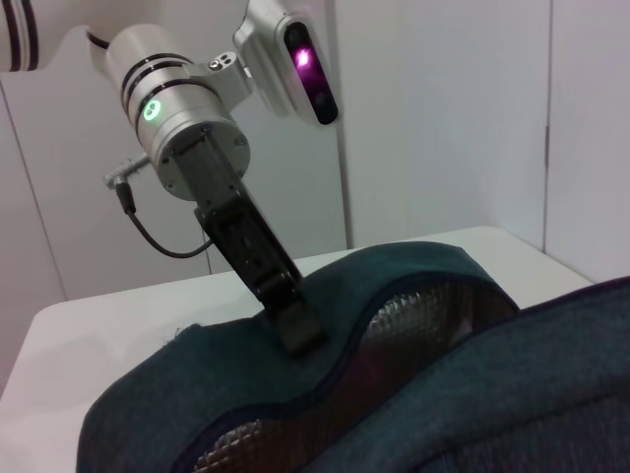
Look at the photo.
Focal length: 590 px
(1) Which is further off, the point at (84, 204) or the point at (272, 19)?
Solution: point at (84, 204)
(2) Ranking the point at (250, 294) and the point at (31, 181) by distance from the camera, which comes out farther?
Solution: point at (31, 181)
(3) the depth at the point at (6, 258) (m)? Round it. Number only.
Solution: 1.6
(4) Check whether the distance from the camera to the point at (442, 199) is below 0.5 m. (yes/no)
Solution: No.
